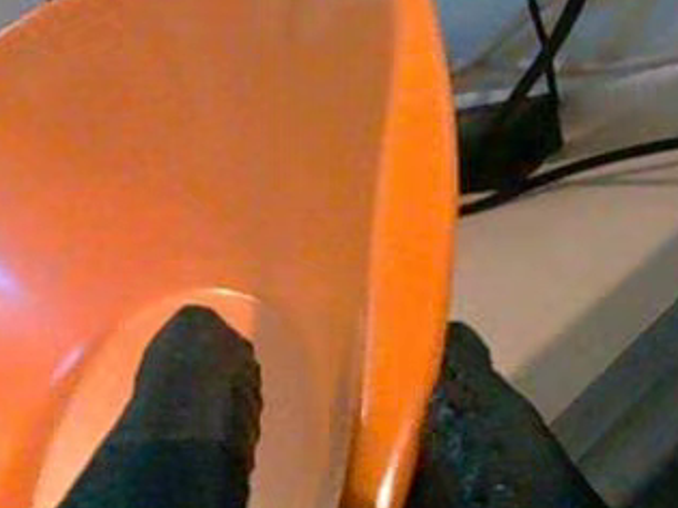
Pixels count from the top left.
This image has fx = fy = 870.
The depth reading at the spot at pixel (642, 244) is 36.2 centimetres.
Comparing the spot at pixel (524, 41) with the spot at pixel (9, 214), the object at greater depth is the spot at pixel (524, 41).
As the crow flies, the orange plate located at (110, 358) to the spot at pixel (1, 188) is 5.5 centimetres.
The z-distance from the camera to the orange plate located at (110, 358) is 21.5 centimetres.
